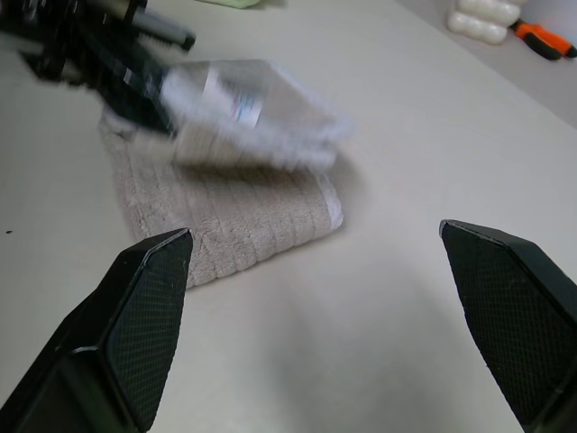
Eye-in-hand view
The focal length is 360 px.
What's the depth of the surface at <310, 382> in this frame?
Approximately 17.1 cm.
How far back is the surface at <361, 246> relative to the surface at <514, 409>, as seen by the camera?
Approximately 16.0 cm.
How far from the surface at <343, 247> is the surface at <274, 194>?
Approximately 5.6 cm.
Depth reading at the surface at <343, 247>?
Approximately 22.8 cm.
